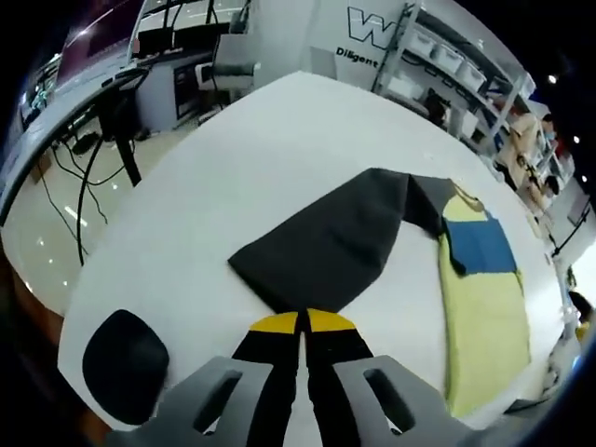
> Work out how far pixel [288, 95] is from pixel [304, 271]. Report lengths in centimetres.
Around 46.6 cm.
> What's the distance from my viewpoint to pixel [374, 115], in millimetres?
Around 488 mm.
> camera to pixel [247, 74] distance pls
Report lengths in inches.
Around 58.2 in.
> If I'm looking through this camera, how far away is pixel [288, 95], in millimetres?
Around 436 mm.
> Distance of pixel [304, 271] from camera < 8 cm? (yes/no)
No.
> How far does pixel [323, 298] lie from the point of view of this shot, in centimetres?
Around 14.5 cm.
